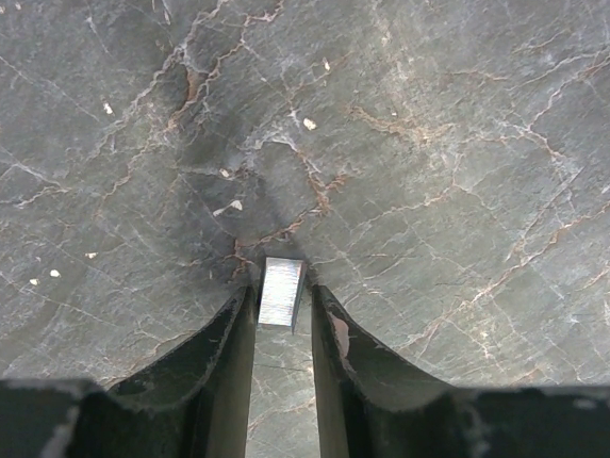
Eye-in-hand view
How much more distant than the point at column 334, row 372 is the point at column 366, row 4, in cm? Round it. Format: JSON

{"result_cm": 3}

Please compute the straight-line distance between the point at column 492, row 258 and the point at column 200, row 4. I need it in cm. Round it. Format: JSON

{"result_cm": 12}

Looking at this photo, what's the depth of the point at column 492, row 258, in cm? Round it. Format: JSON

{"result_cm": 15}

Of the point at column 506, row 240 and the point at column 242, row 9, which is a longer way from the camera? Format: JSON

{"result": "point at column 506, row 240"}

